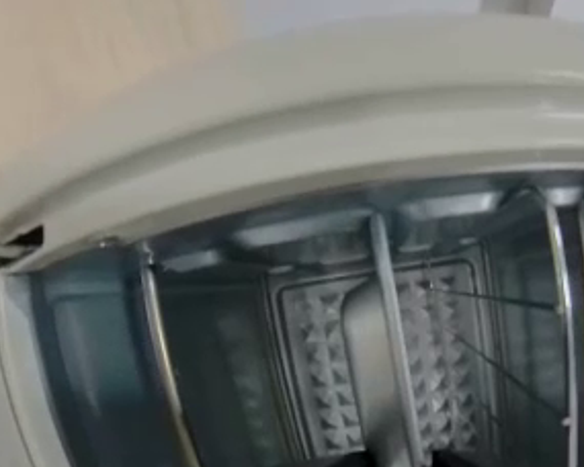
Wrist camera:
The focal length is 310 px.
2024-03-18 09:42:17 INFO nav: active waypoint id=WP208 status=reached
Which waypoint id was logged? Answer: The logged waypoint id is WP208.
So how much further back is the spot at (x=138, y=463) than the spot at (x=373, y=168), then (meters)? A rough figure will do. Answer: ~0.04 metres
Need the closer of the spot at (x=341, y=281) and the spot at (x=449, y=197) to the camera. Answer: The spot at (x=449, y=197)
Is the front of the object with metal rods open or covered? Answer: Open, with the inside visible
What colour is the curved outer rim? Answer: Cream or off-white
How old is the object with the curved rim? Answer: I can't tell its age from the photo.
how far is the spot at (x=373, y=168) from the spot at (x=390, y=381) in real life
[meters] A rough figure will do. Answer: ~0.06 metres
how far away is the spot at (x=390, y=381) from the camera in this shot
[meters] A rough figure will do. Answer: ~0.08 metres
